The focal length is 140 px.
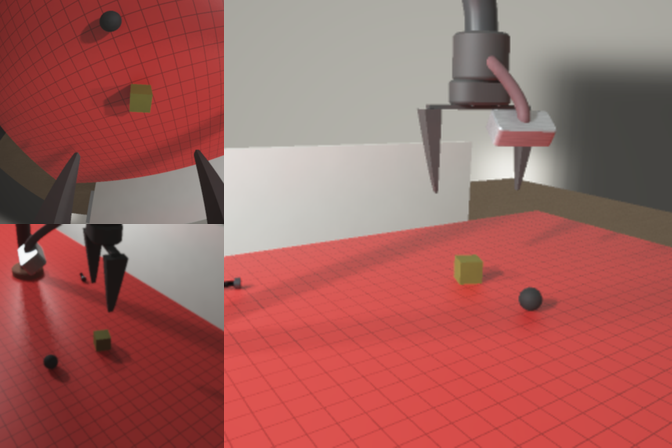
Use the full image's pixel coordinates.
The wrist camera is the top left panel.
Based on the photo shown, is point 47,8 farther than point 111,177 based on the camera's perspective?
No

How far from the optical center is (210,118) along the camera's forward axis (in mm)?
232

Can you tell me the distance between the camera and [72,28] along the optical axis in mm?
176

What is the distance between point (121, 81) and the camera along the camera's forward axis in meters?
0.216

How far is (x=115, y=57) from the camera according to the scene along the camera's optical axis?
195mm

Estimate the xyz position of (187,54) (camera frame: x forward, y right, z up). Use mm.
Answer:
(172, 105, 83)

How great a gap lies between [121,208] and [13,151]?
254.9 centimetres

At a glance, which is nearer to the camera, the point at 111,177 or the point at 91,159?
the point at 91,159

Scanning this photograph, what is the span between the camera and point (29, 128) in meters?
0.322

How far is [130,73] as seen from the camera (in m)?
0.206

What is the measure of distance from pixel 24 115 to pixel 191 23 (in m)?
0.369

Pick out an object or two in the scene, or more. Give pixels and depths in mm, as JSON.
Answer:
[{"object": "block", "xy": [140, 98], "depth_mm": 193}, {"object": "ball", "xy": [110, 21], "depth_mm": 141}]

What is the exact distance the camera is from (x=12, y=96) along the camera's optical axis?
27.0 cm

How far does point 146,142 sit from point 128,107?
0.096 metres

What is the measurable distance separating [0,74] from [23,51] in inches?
3.75

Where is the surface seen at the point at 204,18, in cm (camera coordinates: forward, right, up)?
(13.6, 11.9, 12.8)

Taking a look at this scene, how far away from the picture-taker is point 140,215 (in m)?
0.486
